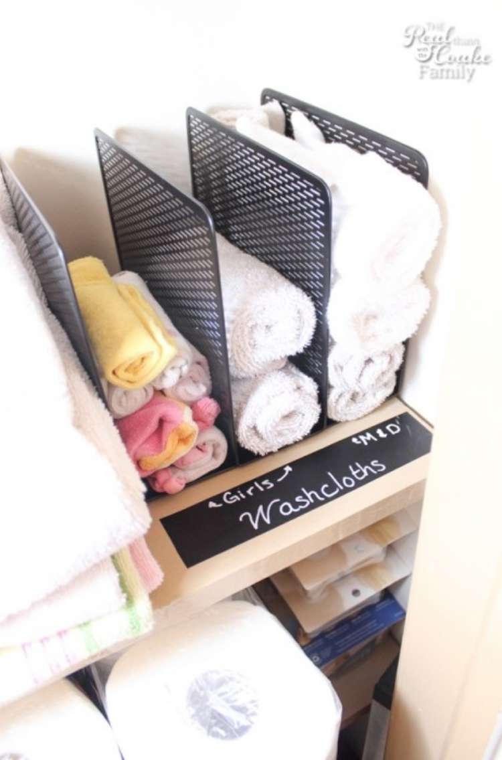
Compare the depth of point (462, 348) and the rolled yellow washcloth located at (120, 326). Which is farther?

The rolled yellow washcloth located at (120, 326)

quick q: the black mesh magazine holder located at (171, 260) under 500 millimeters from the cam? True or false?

False

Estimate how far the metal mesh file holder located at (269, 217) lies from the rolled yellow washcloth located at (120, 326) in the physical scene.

172 millimeters

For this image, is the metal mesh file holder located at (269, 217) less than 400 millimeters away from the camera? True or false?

False

